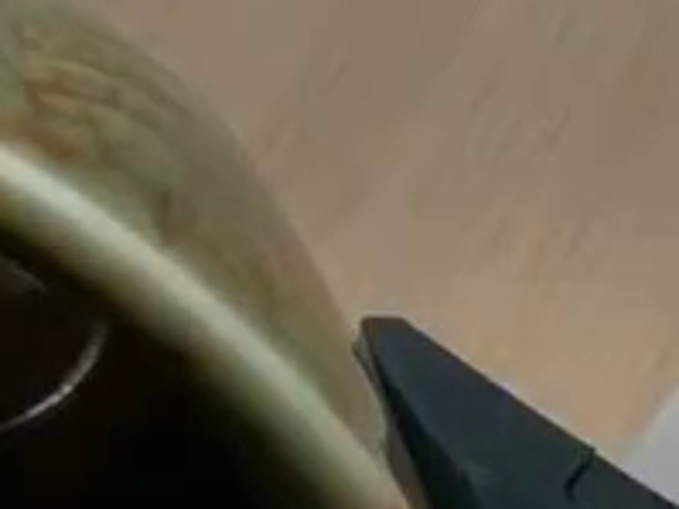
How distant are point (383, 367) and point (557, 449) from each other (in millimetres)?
18

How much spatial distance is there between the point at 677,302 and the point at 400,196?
0.161 feet

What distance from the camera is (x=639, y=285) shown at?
0.191m

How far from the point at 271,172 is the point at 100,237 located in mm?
142

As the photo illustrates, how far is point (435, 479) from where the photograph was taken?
0.079 meters

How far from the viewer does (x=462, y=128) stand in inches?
7.39

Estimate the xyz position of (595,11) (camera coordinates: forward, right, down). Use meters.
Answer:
(0.179, 0.041, -0.039)

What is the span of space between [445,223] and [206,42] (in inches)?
2.04

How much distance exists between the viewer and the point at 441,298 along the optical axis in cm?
19.7

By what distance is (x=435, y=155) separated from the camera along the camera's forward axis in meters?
0.190

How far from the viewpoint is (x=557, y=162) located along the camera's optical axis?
18.7 centimetres

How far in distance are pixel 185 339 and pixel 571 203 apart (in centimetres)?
14.0

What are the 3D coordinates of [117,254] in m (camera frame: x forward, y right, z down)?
(0.053, -0.011, 0.000)

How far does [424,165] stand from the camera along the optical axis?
0.624 feet

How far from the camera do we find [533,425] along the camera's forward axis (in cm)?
8.4

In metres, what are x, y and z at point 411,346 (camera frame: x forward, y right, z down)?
(0.100, 0.006, 0.008)

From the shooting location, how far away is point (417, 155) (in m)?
0.190
